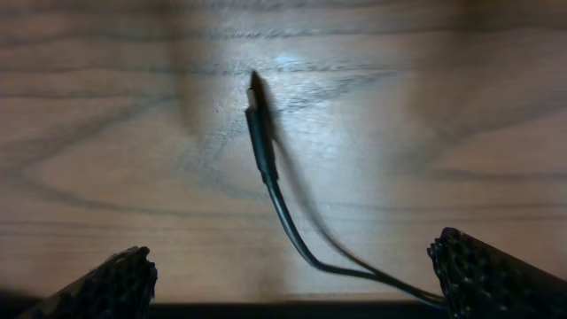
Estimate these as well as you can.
Looking at the surface at column 363, row 183 and the surface at column 547, row 19, the camera sits closer to the surface at column 547, row 19.
The camera is separated from the surface at column 76, row 78 by 103 millimetres.
When the surface at column 330, row 288 and the surface at column 75, row 27 are compared by distance to the camera, the closer is the surface at column 75, row 27.
The image puts the surface at column 166, row 89 at a depth of 105 millimetres.
The distance of the surface at column 330, row 288 from the surface at column 520, row 253 is about 124 millimetres.
The camera is separated from the surface at column 520, row 253 by 176 millimetres.
